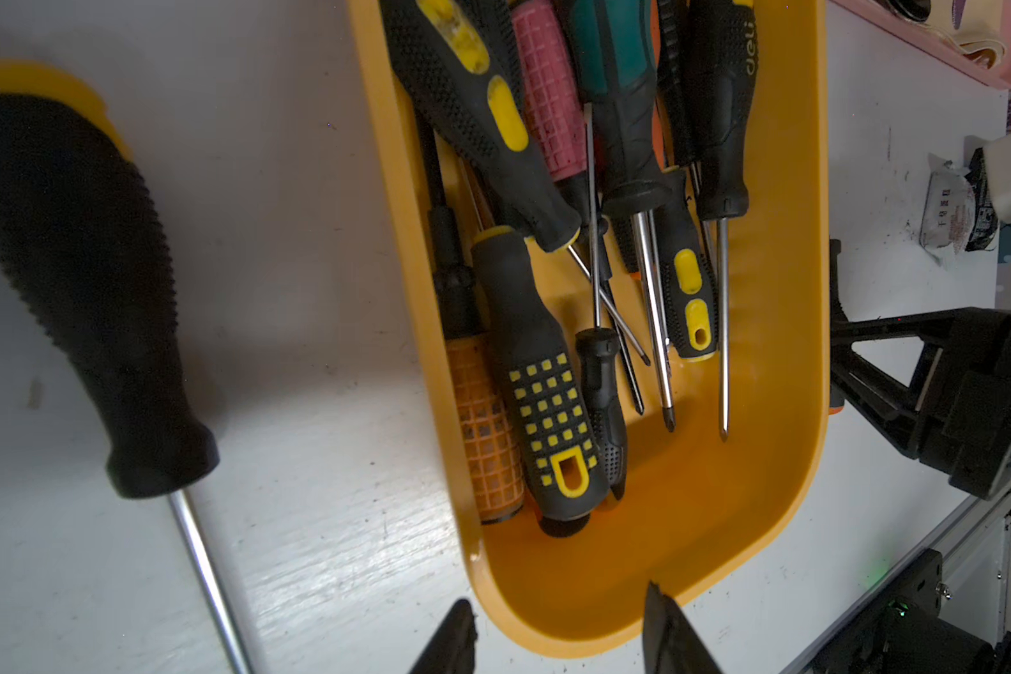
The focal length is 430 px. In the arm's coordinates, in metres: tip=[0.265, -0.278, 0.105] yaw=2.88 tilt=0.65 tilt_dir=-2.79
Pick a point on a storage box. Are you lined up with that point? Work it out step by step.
Storage box: at (779, 394)
Where the gripper would land if it went straight down: (442, 484)
Gap right in the picture ≈ 0.135 m
Gap up in the picture ≈ 0.030 m
Picture right, in the arm's axes = (cos(yaw), sin(yaw)) = (cos(2.88), sin(2.88)) = (-0.966, 0.259)
Picture up, in the arm's axes = (-sin(yaw), cos(yaw)) = (-0.259, -0.966)
Move = gap right × picture right + gap up × picture up = 0.135 × (-0.966, 0.259) + 0.030 × (-0.259, -0.966) = (-0.138, 0.006) m
Goal = tip + move = (0.265, -0.278) + (-0.138, 0.006) = (0.127, -0.272) m
Distance to move = √((-0.138)² + 0.006²) = 0.138 m
Lined up (within 0.02 m)? 0.138 ≥ 0.02, so no
